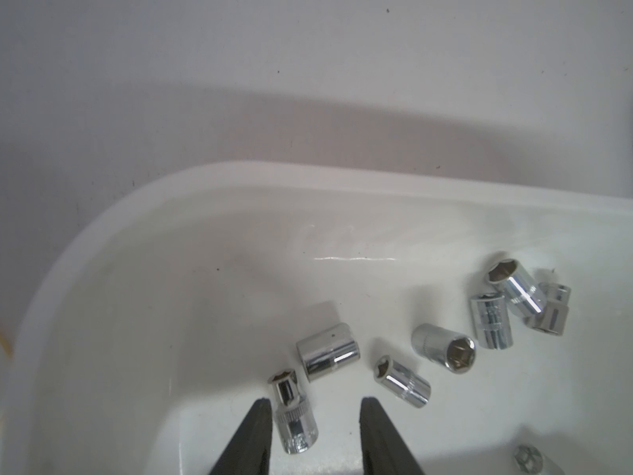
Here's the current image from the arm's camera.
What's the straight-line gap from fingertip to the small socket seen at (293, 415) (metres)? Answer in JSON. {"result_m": 0.039}
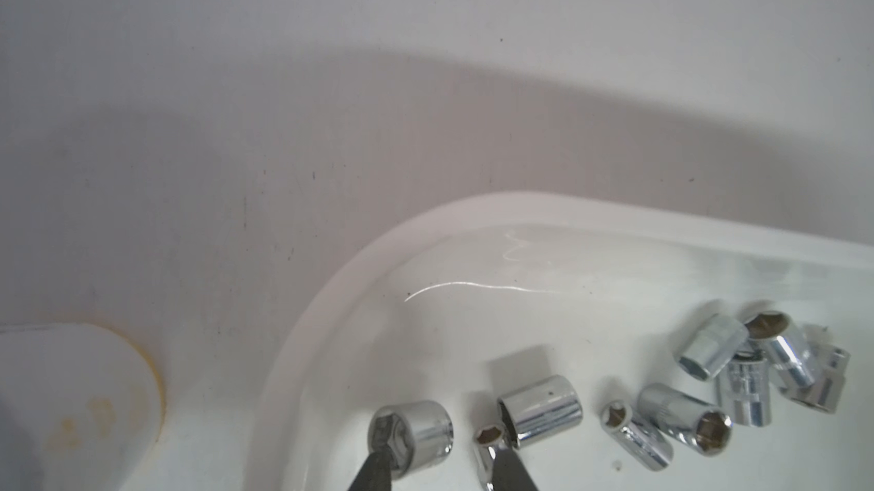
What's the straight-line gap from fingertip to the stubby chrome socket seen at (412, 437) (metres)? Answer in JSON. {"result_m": 0.014}
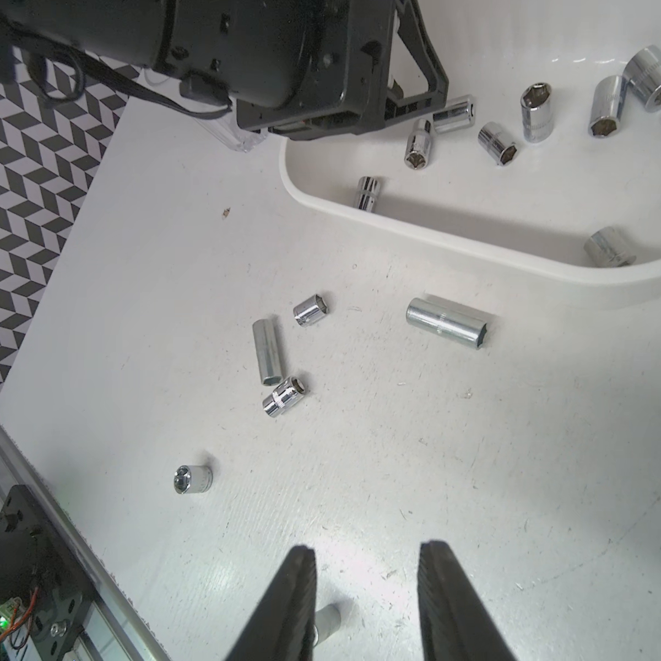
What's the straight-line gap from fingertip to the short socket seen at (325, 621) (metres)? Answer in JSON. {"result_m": 0.151}
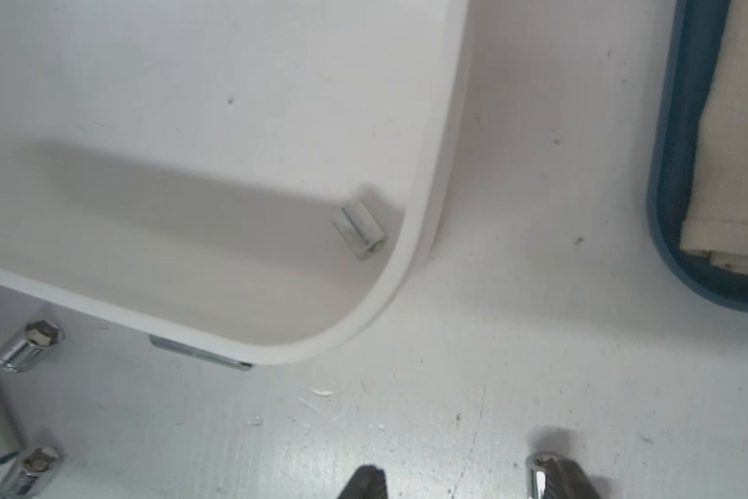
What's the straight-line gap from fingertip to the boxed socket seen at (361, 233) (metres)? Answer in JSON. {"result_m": 0.101}
